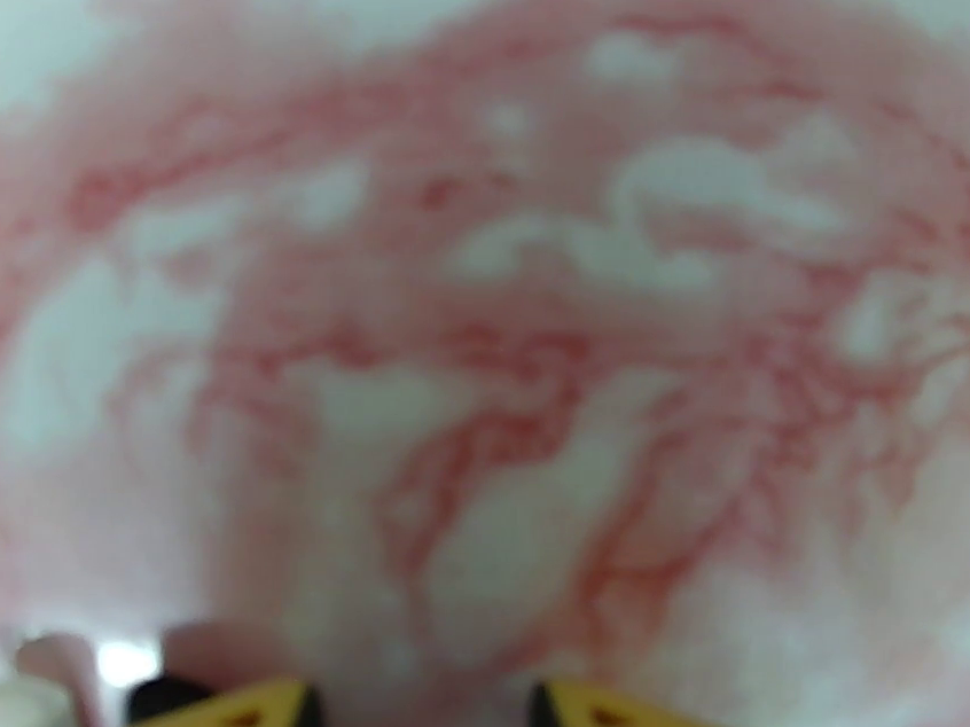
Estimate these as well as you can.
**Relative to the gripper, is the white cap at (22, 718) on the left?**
yes

